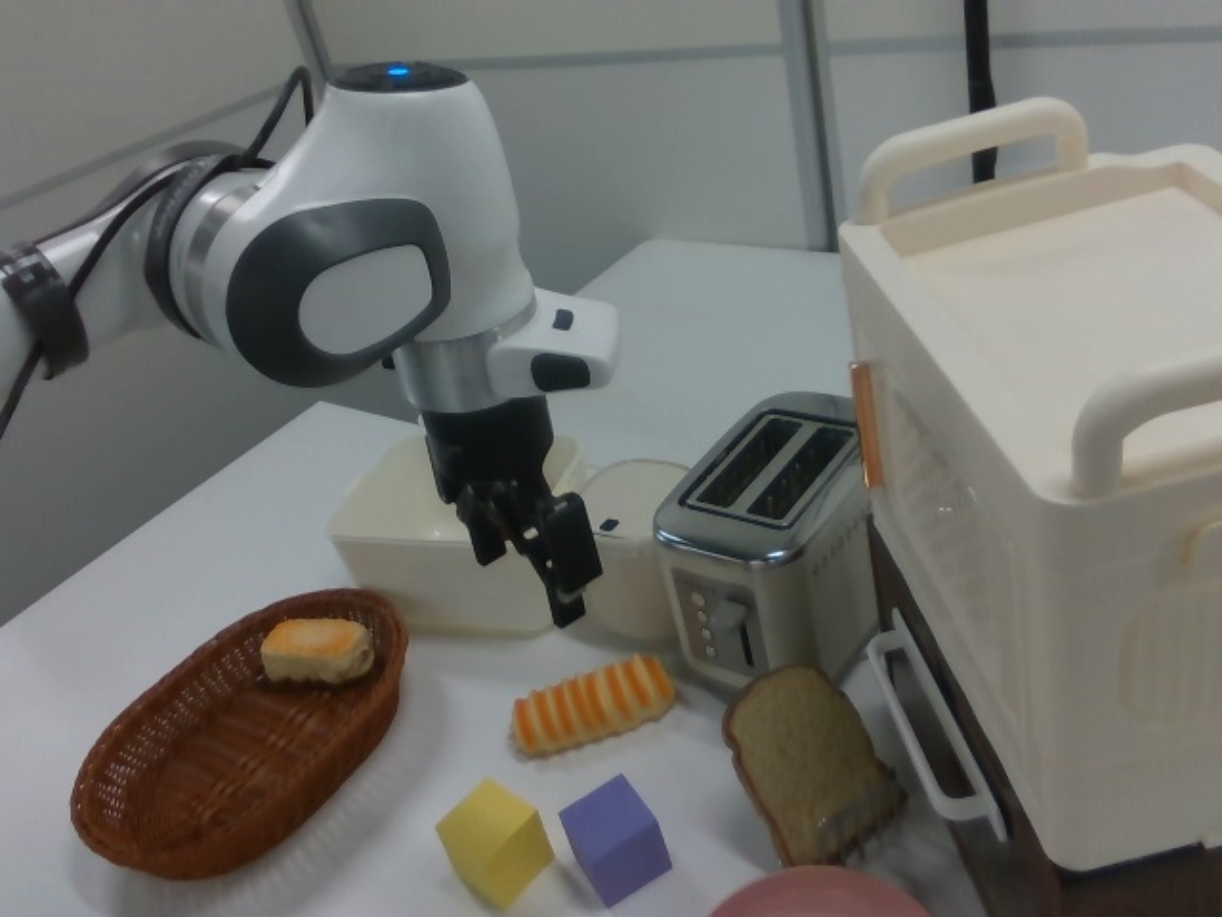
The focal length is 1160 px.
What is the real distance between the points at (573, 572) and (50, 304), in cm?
31.8
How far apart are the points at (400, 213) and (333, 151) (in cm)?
4.1
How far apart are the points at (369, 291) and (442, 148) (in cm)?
8.0
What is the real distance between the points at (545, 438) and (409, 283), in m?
0.16
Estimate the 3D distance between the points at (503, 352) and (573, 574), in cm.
15.0
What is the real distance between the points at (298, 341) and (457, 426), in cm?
13.8
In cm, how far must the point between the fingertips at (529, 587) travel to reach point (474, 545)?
5.0
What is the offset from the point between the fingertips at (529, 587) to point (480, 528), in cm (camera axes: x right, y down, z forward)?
-3.4, -3.9, 1.1
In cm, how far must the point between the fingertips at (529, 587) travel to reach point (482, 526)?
5.3
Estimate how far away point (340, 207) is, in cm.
54.2
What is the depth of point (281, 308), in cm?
52.9
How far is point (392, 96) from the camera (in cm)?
54.8
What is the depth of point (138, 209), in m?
0.59
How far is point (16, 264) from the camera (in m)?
0.56
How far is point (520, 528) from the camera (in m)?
0.71
